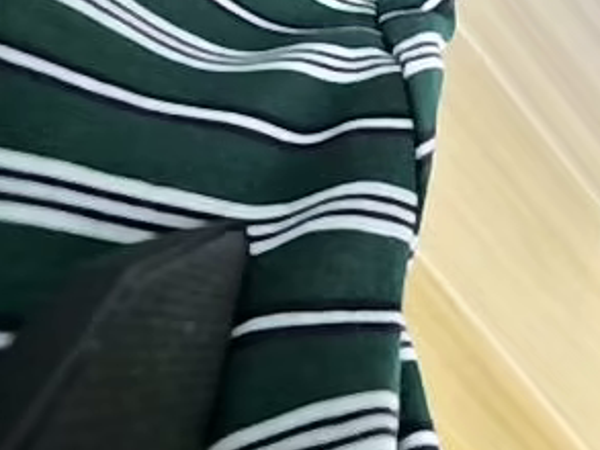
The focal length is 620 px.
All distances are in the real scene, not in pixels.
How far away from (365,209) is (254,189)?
2.1 cm

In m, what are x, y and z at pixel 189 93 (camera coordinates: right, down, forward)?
(-0.022, -0.026, 0.126)

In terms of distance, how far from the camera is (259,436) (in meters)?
0.09

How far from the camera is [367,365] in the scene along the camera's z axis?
92 mm

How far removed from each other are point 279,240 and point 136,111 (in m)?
0.04

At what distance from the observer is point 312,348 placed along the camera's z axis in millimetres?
95

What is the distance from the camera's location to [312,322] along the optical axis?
0.321ft

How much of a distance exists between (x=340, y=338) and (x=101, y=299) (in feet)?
0.12

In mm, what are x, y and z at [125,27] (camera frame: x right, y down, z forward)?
(-34, -39, 125)

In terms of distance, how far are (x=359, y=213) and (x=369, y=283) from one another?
0.68 inches

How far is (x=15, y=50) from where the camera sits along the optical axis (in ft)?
0.36

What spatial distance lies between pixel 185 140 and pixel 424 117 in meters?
0.05

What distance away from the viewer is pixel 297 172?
12.4 cm

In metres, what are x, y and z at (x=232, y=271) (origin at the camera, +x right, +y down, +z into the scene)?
(-0.010, 0.007, 0.096)

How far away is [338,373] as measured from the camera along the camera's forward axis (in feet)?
0.30

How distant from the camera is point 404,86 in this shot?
140mm

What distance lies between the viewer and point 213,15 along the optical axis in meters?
0.14

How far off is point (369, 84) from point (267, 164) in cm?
3.4
